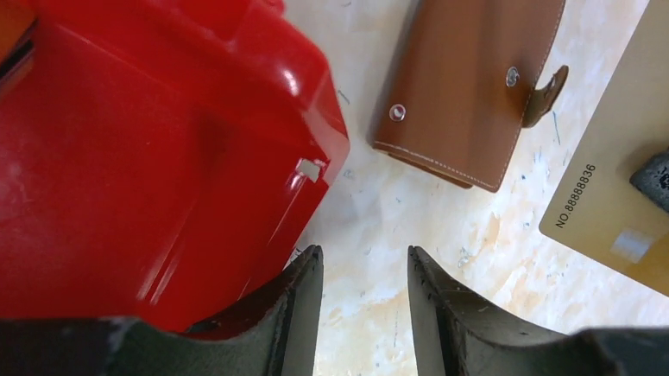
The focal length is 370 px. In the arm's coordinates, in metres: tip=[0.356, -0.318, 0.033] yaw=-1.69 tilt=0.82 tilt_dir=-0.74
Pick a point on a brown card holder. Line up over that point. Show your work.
Brown card holder: at (463, 101)
Spot straight below the gripper: (342, 243)
Offset right in the image ≈ 0.048 m
Offset up in the image ≈ 0.061 m
Image right, in the arm's axes = (cos(yaw), sin(yaw)) = (cos(-1.69), sin(-1.69)) = (-0.119, -0.993)
Image up, in the arm's axes = (-sin(yaw), cos(yaw)) = (0.993, -0.119)
Move = offset right × image right + offset up × image up = 0.048 × (-0.119, -0.993) + 0.061 × (0.993, -0.119) = (0.055, -0.055) m
Target = tip + move = (0.356, -0.318) + (0.055, -0.055) = (0.411, -0.373) m
Length of the move = √(0.055² + (-0.055)²) = 0.078 m
Lined up already (within 0.02 m)? 0.078 ≥ 0.02, so no
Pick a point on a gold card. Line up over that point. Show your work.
Gold card: at (659, 112)
Spot straight below the gripper: (342, 243)
Offset right in the image ≈ 0.053 m
Offset up in the image ≈ 0.056 m
Image right, in the arm's axes = (cos(yaw), sin(yaw)) = (cos(-1.69), sin(-1.69)) = (-0.119, -0.993)
Image up, in the arm's axes = (-sin(yaw), cos(yaw)) = (0.993, -0.119)
Move = offset right × image right + offset up × image up = 0.053 × (-0.119, -0.993) + 0.056 × (0.993, -0.119) = (0.049, -0.059) m
Target = tip + move = (0.356, -0.318) + (0.049, -0.059) = (0.405, -0.377) m
Length of the move = √(0.049² + (-0.059)²) = 0.077 m
Lined up already (within 0.02 m)? 0.077 ≥ 0.02, so no
